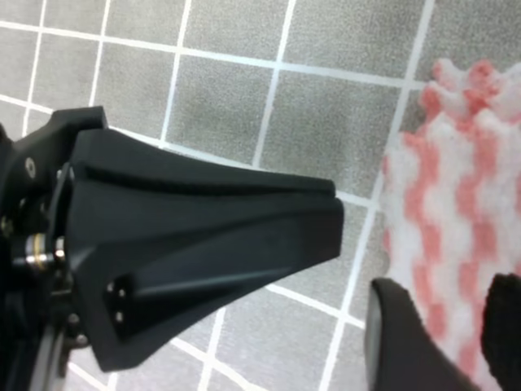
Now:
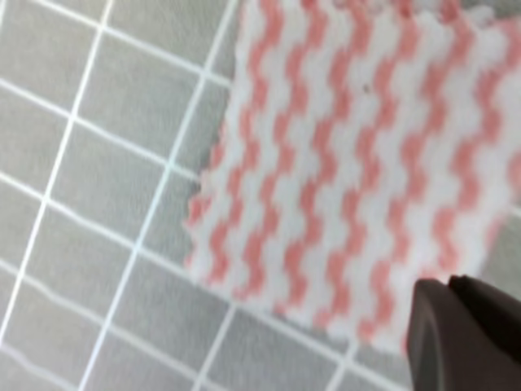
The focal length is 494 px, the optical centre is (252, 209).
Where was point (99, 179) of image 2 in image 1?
[264, 336]
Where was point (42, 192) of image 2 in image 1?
[205, 353]
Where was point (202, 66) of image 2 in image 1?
[369, 199]
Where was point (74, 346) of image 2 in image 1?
out of view
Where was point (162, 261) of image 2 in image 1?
out of view
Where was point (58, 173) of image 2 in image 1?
[219, 331]
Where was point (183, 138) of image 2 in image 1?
[356, 282]
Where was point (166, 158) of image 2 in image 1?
[338, 307]
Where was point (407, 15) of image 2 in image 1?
out of view
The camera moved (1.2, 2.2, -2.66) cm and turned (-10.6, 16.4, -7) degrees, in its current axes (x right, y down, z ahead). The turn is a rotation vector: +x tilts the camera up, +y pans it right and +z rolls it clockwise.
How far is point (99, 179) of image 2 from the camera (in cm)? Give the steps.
In image 1: (264, 336)
Lens distortion: small
With the camera's turn undone = (264, 336) rotated by (10.6, -16.4, 7) degrees = (111, 236)
Shift in y = 236 - 179 = 57 px
Pixels from centre = 236 - 209 = 27 px
Depth = (focal length × move down - pixels from centre × move ahead) / shift = (494 × 2.2 - 27 × (-2.66)) / 57 = (1086.8 - (-71.82)) / 57 = 1158.62 / 57 = 20.3 cm
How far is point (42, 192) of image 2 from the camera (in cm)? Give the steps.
In image 1: (205, 353)
Lens distortion: small
With the camera's turn undone = (205, 353) rotated by (10.6, -16.4, 7) degrees = (46, 249)
Shift in y = 249 - 192 = 57 px
Pixels from centre = 249 - 209 = 40 px
Depth = (focal length × move down - pixels from centre × move ahead) / shift = (494 × 2.2 - 40 × (-2.66)) / 57 = (1086.8 - (-106.4)) / 57 = 1193.2 / 57 = 20.9 cm
